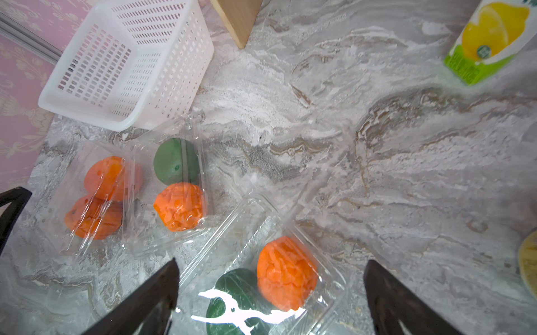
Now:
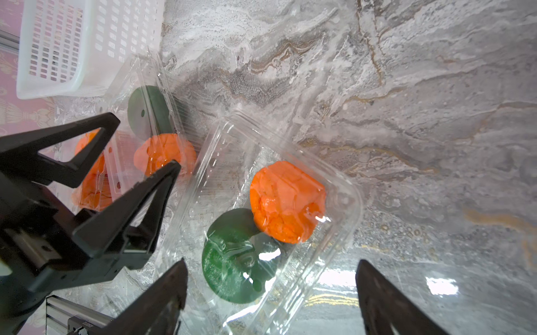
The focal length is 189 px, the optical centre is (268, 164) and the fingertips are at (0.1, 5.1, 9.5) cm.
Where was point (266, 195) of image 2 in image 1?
[273, 267]
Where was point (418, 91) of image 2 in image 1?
[390, 210]
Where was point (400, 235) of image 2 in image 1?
[370, 318]
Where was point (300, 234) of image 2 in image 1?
[295, 305]
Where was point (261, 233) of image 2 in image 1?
[262, 297]
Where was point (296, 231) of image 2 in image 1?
[293, 302]
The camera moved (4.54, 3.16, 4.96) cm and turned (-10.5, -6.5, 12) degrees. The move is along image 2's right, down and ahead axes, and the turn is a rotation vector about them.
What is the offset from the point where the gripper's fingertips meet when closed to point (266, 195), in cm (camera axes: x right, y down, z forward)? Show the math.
Match in image 1: (273, 267)
Lens distortion: small
With the camera's turn undone = (273, 267) rotated by (10.5, 6.5, -12) degrees = (310, 222)
Disparity in x = 310 − 266 = 44 px
Pixels from centre = 310 − 268 = 42 px
Depth = (focal length × move right − pixels from centre × move ahead) / disparity = (189 × 4.54 − 42 × 4.96) / 44 = (858.06 − 208.32) / 44 = 649.74 / 44 = 14.8 cm
Right of the camera = (x − centre x) × depth / focal length = (266 − 268) × 14.8 / 189 = -0.2 cm
Down from the camera = (y − centre y) × depth / focal length = (195 − 164) × 14.8 / 189 = 2.4 cm
Offset = (right, down, depth) − fingertips = (-0.2, 2.4, 14.8) − (0.1, 5.1, 9.5) = (-0.3, -2.7, 5.3) cm
Between the fingers? no
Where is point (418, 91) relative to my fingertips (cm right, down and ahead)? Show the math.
Match in image 1: (390, 210)
Lens distortion: small, but non-square pixels can throw off triangulation
Estimated depth ≈ 14.7 cm
Right of the camera ≈ 11.7 cm
Down from the camera ≈ -5.3 cm
Offset = (right, down, depth) − fingertips = (11.7, -5.3, 14.7) − (0.1, 5.1, 9.5) = (11.6, -10.4, 5.2) cm
Between the fingers? no
